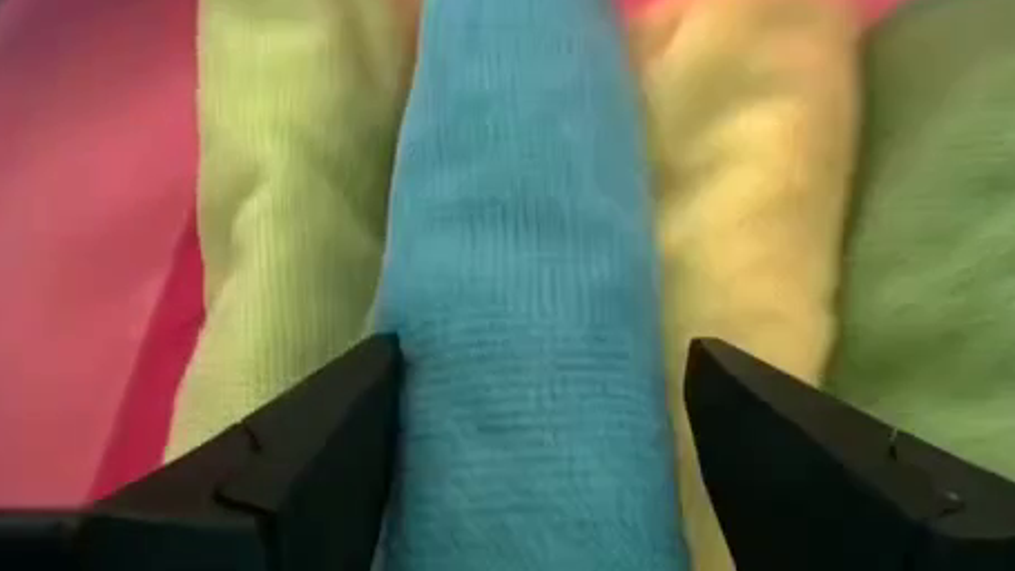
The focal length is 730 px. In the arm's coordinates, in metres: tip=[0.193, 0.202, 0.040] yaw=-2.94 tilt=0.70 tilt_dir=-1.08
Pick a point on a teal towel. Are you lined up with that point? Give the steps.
Teal towel: pixel (534, 549)
Spot straight below the gripper: (559, 372)
Gap right in the picture ~ -0.001 m
Gap up in the picture ~ -0.024 m
Picture right, in the arm's axes = (cos(yaw), sin(yaw)) = (cos(-2.94), sin(-2.94)) = (-0.980, -0.200)
Picture up, in the arm's axes = (-sin(yaw), cos(yaw)) = (0.200, -0.980)
Move = gap right * picture right + gap up * picture up = -0.001 * (-0.980, -0.200) + (-0.024) * (0.200, -0.980) = (-0.004, 0.024) m
New position = tip + move = (0.193, 0.202) + (-0.004, 0.024) = (0.189, 0.226) m
Length of the move = sqrt((-0.004)**2 + 0.024**2) = 0.024 m
Lined up (within 0.02 m)? 0.024 >= 0.02, so no
